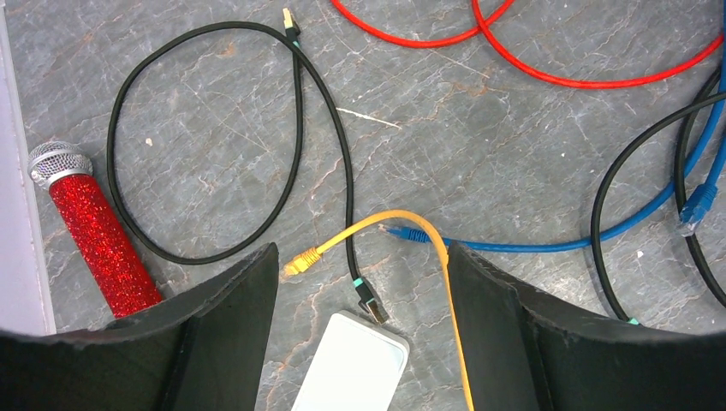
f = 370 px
Which way should the camera pan to push the red glitter microphone further from the centre of the view, left or right?
Right
Would a rightward swipe starting at the blue plug at (402, 231), as seen by the camera, head toward the red glitter microphone?
No
